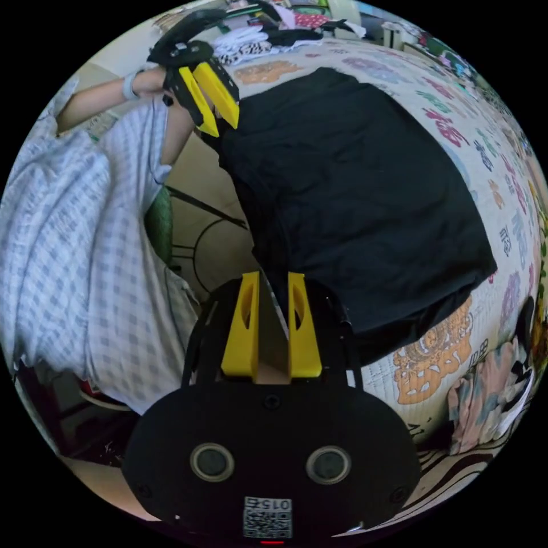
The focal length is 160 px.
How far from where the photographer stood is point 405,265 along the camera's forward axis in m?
0.16

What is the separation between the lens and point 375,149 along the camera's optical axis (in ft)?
0.53

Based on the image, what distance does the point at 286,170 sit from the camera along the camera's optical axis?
19.8 cm

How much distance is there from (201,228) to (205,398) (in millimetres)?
996

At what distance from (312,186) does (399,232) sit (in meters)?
0.13

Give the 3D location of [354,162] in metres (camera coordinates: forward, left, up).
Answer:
(0.172, -0.111, 0.162)

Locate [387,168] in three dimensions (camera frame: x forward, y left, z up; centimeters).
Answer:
(16.0, -15.8, 15.5)

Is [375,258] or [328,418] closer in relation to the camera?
[328,418]

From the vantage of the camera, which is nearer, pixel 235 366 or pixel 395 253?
pixel 235 366

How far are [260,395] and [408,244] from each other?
0.742 feet

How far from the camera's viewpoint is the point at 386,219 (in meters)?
0.17

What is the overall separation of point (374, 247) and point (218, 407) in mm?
205

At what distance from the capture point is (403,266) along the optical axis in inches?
6.37

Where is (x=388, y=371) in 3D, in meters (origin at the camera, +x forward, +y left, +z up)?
(0.169, -0.160, -0.129)

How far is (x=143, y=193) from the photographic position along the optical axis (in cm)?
20.7

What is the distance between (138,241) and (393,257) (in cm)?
34.0

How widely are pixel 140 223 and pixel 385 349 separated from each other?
0.39 m

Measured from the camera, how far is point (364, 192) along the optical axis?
0.17 m

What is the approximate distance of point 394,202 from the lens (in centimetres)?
16.3

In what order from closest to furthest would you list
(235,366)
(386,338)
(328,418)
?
(328,418) < (235,366) < (386,338)

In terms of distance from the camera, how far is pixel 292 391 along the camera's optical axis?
0.05 m

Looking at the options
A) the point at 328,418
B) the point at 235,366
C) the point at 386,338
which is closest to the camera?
the point at 328,418

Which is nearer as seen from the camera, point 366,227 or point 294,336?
point 294,336
